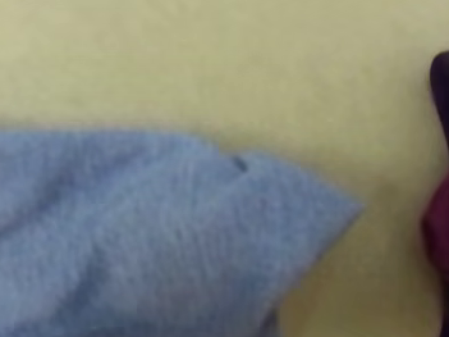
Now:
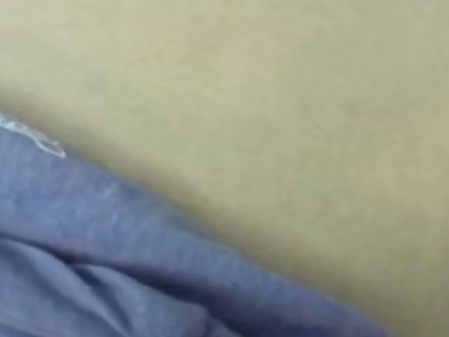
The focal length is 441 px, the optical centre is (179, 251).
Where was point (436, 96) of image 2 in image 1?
[168, 55]
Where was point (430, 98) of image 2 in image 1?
[161, 59]
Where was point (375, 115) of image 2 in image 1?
[102, 98]
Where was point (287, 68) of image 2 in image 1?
[8, 88]
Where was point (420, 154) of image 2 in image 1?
[160, 116]
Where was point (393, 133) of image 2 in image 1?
[124, 108]
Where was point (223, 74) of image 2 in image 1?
out of view
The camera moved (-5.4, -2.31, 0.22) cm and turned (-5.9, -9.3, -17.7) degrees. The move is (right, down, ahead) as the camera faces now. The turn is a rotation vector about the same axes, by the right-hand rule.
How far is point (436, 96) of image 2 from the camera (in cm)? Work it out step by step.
In image 1: (168, 55)
Lens distortion: too large to triangulate
Depth ~ 14.0 cm
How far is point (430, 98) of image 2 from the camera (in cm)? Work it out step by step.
In image 1: (161, 59)
Lens distortion: too large to triangulate
Depth ~ 14.0 cm
